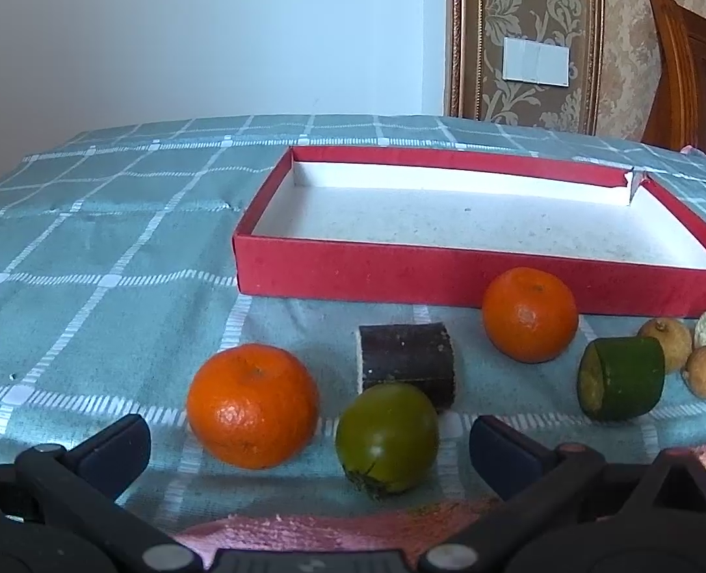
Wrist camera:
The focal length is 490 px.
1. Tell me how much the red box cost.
Can't tell from the photo.
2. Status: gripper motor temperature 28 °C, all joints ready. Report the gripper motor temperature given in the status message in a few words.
28 °C
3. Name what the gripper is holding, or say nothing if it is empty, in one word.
Nothing
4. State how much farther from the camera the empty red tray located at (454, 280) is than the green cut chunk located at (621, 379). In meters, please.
0.069 meters
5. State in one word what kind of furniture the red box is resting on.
Table
